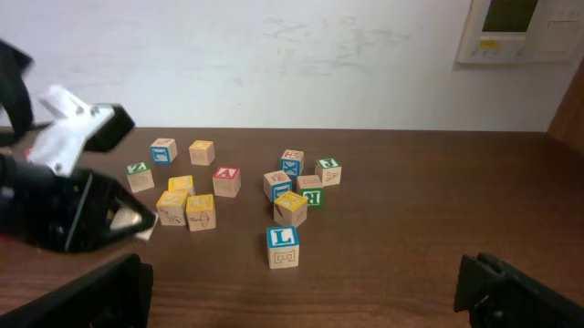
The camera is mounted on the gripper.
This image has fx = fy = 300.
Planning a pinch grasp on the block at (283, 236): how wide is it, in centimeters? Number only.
3.1
